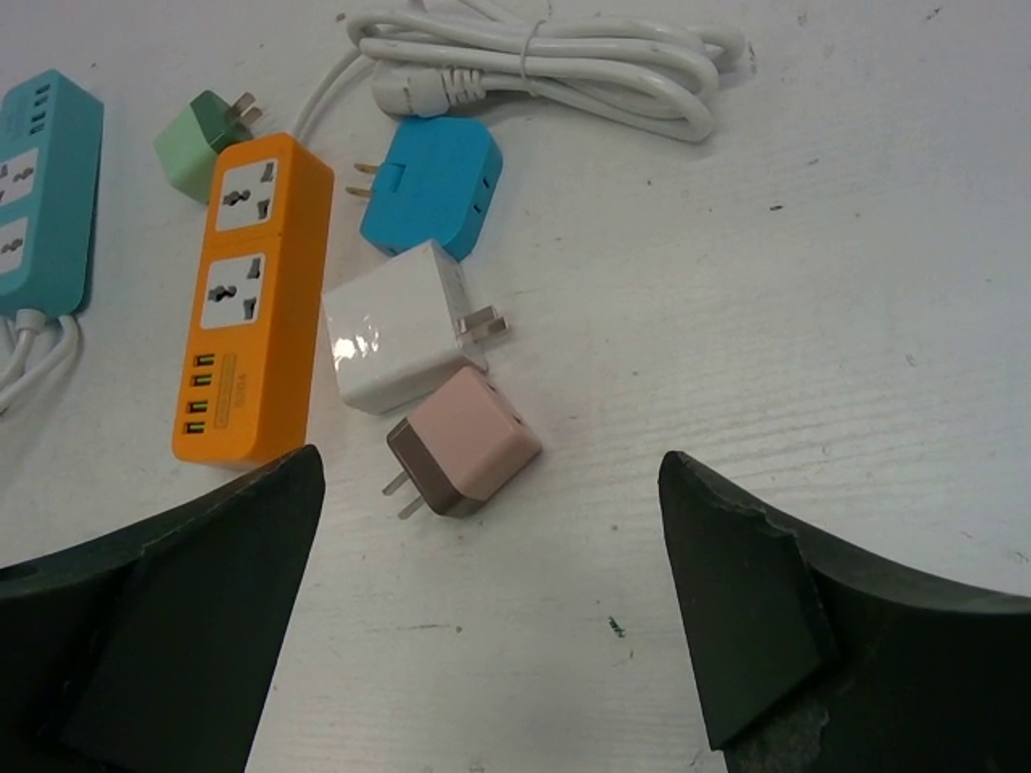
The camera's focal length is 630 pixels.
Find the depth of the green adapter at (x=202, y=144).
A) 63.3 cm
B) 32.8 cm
B)
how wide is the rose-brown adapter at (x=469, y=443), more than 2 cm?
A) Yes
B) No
A)
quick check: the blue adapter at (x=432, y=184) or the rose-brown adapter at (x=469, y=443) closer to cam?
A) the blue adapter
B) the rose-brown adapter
B)
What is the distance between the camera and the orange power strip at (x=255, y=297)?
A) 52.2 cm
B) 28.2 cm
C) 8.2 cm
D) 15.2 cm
B)
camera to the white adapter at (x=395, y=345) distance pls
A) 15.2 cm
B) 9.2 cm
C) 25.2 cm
C)
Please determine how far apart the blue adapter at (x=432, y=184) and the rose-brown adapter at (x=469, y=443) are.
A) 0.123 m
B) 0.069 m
A)
